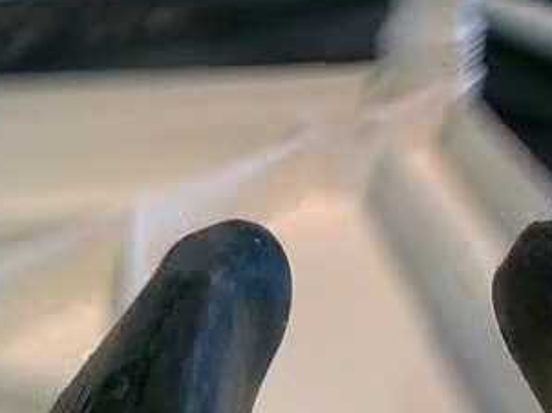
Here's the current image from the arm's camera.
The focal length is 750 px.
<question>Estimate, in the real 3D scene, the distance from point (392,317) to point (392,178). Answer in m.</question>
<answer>Straight line: 0.08 m.</answer>
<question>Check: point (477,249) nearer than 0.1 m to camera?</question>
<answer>No</answer>
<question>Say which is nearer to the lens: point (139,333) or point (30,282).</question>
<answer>I'd say point (139,333).</answer>
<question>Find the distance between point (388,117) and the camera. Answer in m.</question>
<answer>0.35 m or so.</answer>
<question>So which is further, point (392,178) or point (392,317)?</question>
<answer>The more distant is point (392,178).</answer>
